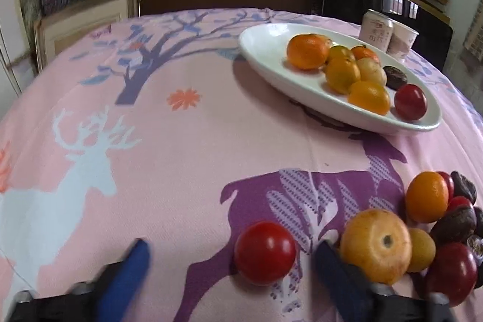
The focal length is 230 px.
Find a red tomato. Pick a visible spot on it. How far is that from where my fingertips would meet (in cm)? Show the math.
Where the fingertips would meet: at (231, 241), depth ≈ 13.1 cm
Red tomato: at (265, 253), depth ≈ 9.3 cm
Ahead = object depth - fingertip depth = 9.3 - 13.1 = -3.8 cm
Right of the fingertips ≈ 1.5 cm
Down from the fingertips ≈ -0.4 cm
Straight-line distance = √(ahead² + right² + down²) = √((-3.8)² + 1.5² + (-0.4)²) = 4.1 cm
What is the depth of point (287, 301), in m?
0.102
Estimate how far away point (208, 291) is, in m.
0.105
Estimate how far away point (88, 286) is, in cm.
6.7
